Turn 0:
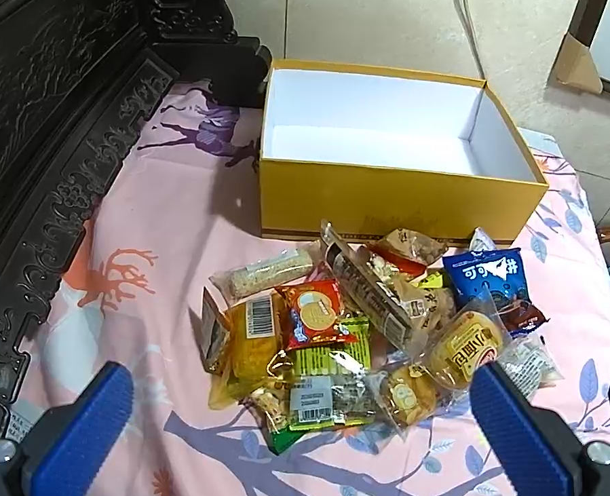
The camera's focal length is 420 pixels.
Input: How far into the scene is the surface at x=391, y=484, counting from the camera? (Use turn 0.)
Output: Roughly 32.9cm.
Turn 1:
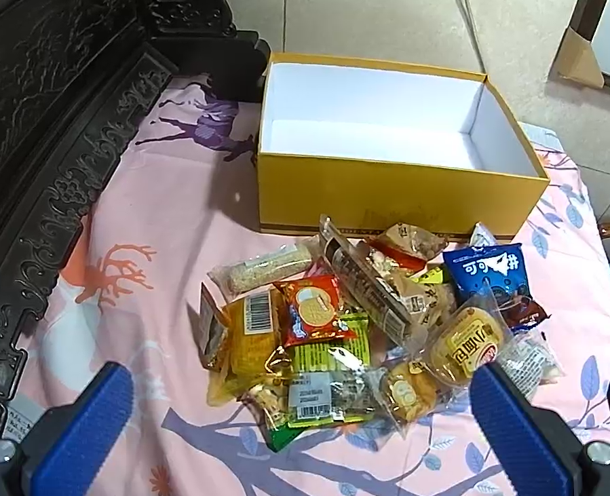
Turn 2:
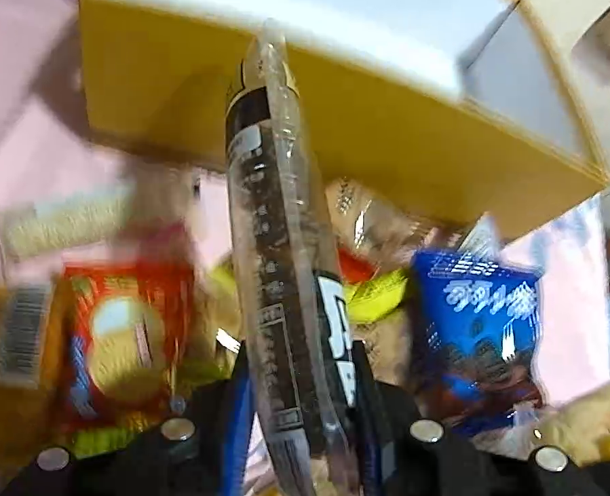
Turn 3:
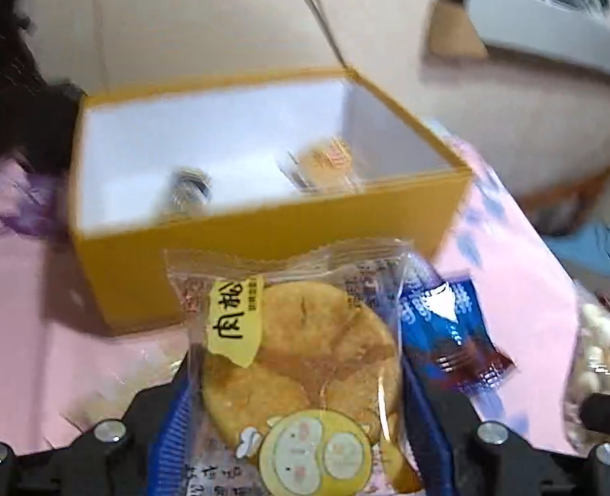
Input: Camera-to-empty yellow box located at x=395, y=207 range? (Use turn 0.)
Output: Estimated at 44.3cm.
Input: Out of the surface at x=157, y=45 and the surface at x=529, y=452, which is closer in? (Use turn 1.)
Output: That would be the surface at x=529, y=452.
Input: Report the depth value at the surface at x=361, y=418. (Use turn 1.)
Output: 35.1cm.
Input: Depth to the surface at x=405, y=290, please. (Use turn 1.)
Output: It's about 40.3cm away.
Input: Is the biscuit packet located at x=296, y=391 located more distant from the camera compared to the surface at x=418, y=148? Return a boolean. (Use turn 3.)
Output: False
